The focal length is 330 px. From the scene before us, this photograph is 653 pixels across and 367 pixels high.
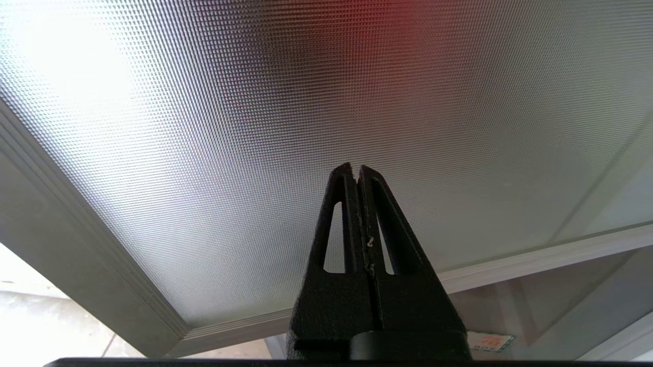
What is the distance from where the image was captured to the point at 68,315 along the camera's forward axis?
3.895 ft

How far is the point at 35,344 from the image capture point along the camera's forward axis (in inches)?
44.10

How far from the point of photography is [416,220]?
335mm

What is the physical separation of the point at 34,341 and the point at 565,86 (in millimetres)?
1603

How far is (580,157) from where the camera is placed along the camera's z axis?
0.31 metres

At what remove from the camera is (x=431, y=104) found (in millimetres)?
251

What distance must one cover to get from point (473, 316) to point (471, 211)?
284mm

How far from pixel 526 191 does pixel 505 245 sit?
0.298 ft

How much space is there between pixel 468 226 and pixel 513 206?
0.05m

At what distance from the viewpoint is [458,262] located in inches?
15.88

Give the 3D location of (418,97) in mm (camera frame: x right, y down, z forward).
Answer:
(67, -64, 244)

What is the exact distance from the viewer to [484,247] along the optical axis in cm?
39.0

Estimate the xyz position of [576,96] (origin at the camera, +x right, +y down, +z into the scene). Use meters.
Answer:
(0.198, -0.070, 0.262)

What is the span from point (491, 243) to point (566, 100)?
185mm

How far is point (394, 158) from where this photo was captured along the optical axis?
0.28 m

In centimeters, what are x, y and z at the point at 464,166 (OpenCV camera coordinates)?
(12.3, -1.6, 30.0)

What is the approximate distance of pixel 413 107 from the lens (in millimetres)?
250

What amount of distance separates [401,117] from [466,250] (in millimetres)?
215
